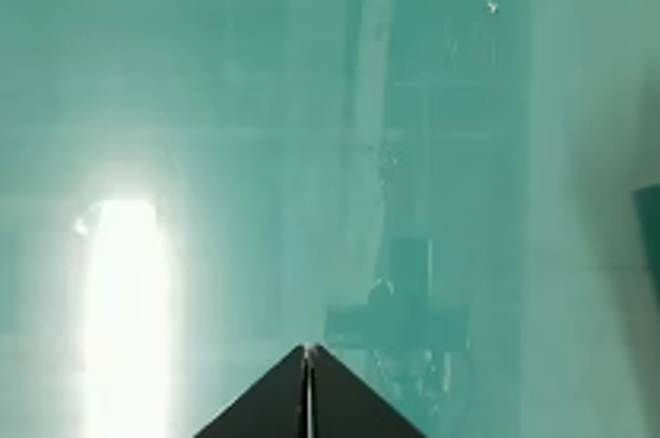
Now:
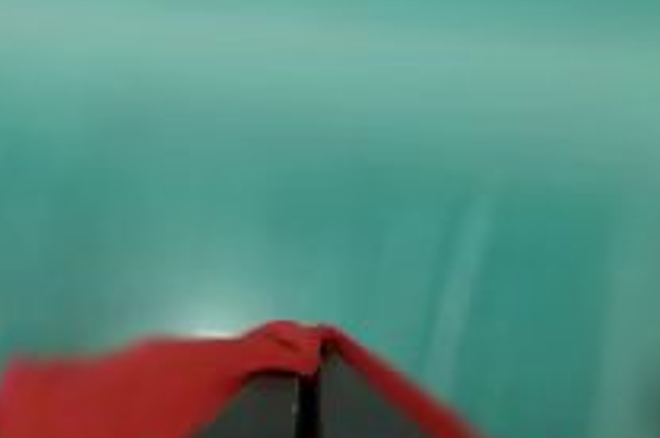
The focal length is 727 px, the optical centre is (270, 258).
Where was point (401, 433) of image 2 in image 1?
on the gripper
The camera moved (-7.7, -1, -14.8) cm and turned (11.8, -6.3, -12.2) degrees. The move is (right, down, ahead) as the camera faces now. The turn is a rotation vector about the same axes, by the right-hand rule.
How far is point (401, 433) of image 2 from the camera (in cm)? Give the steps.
Match in image 1: it moves with the camera, so can't triangulate
Depth by eye ≈ 12.0 cm
